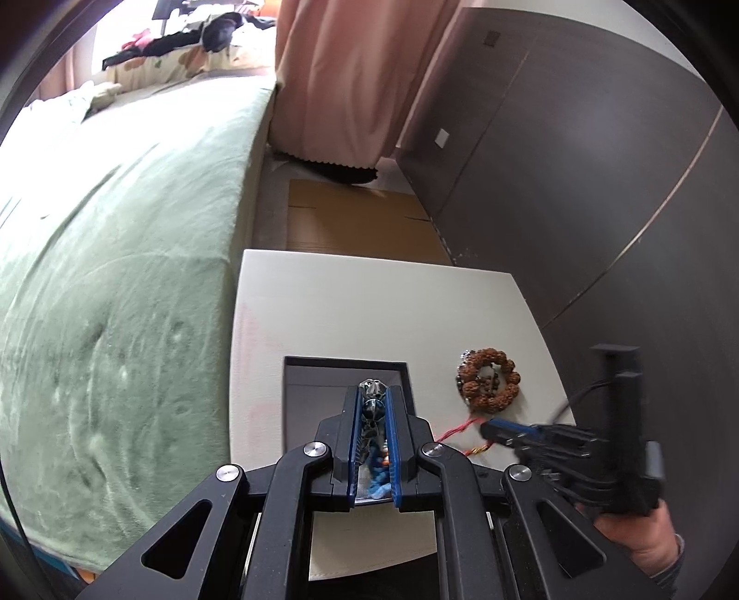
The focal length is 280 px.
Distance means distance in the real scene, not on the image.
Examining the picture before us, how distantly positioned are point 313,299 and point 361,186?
120.1 cm

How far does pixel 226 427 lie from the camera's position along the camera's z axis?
220 millimetres

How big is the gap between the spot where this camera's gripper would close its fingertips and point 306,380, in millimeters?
101

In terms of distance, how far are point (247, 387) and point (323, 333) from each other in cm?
10.0

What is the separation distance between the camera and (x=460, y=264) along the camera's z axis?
1.127 meters

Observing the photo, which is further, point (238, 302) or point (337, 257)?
point (337, 257)

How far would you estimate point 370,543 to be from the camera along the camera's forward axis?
0.626ft

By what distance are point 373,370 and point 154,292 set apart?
0.860ft

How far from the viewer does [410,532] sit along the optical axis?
0.671 ft

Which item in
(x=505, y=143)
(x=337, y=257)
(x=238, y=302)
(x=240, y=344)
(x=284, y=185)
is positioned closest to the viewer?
(x=240, y=344)

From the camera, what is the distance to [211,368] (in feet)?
0.792

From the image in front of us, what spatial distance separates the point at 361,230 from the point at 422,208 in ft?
1.476

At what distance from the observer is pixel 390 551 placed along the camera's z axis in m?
0.189

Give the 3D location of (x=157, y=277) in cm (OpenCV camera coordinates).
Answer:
(-25.6, -5.2, 26.5)

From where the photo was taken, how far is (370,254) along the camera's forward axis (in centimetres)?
105.0

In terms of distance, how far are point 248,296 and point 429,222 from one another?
1.187 m

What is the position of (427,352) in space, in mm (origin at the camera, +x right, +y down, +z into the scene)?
(64, 37, 326)

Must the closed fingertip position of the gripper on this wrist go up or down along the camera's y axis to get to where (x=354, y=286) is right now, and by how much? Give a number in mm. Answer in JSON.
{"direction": "up", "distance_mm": 77}

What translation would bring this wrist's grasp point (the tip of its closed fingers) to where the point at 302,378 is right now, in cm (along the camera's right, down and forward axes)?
(-5.4, 1.0, 8.6)

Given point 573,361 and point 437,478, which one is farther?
point 573,361

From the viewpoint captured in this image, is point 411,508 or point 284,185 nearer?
point 411,508

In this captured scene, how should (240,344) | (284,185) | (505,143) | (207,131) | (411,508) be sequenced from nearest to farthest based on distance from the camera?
(411,508) < (240,344) < (207,131) < (505,143) < (284,185)

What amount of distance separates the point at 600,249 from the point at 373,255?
0.782 m

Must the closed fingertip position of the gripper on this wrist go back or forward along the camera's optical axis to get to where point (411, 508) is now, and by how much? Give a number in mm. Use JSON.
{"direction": "back", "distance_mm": 63}

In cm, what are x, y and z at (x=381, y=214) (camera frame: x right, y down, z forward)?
(4.5, -48.2, 123.0)

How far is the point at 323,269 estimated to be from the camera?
34.9 cm

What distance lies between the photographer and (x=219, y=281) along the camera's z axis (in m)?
0.297
